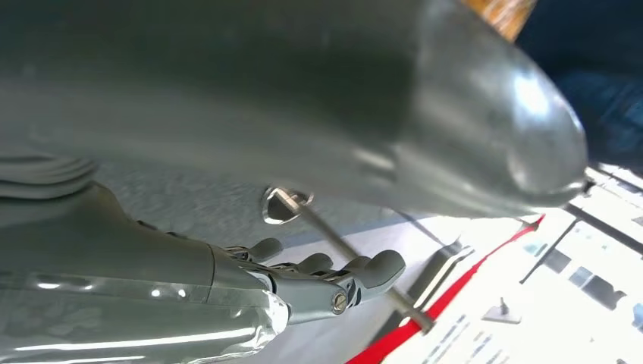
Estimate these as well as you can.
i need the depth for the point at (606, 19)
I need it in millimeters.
507 mm
